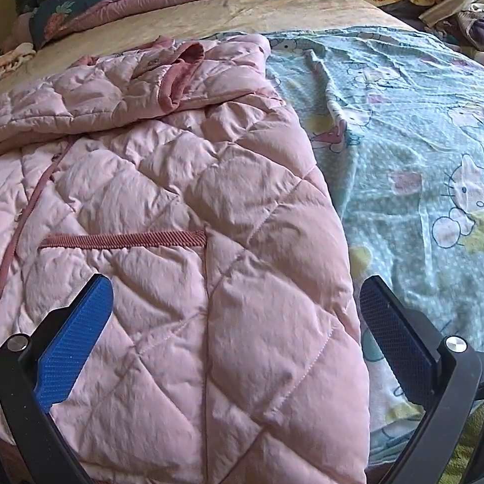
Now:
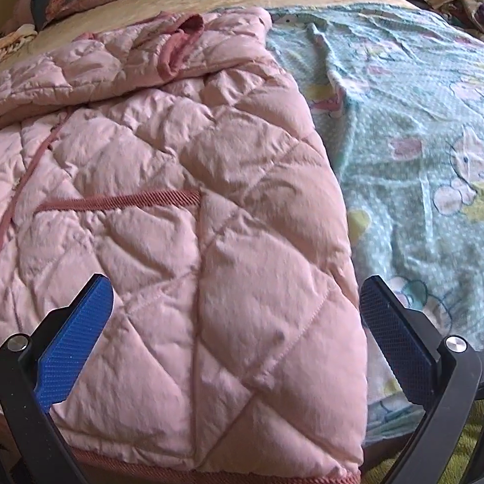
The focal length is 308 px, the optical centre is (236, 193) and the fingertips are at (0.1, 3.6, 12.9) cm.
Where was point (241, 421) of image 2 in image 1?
[251, 453]
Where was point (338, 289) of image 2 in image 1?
[342, 327]
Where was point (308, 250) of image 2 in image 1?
[313, 291]
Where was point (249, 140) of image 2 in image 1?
[253, 180]
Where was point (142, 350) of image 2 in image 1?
[154, 389]
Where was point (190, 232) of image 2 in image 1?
[196, 273]
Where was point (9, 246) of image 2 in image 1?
[14, 280]
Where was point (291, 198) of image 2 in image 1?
[296, 239]
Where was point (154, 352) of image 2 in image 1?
[166, 392]
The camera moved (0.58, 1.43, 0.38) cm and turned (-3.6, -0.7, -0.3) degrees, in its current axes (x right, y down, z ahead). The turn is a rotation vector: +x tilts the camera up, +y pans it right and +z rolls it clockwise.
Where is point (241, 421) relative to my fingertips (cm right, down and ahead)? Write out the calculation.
Same point in image 1: (251, 453)
Lens distortion: too large to triangulate
Depth by eye ≈ 11.0 cm
Right of the camera ≈ 0.2 cm
Down from the camera ≈ 10.2 cm
From the fingertips = (right, down, depth) − fingertips = (0.2, 10.2, 11.0) − (0.1, 3.6, 12.9) = (0.1, 6.6, -1.9) cm
Would closing now pinch that exact spot? no
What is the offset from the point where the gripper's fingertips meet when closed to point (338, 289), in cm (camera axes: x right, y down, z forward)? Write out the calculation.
Same point in image 1: (342, 327)
Lens distortion: too large to triangulate
Depth by eye ≈ 14.7 cm
Right of the camera ≈ 5.3 cm
Down from the camera ≈ 4.9 cm
From the fingertips = (right, down, depth) − fingertips = (5.3, 4.9, 14.7) − (0.1, 3.6, 12.9) = (5.2, 1.3, 1.8) cm
Would closing now pinch that exact spot? no
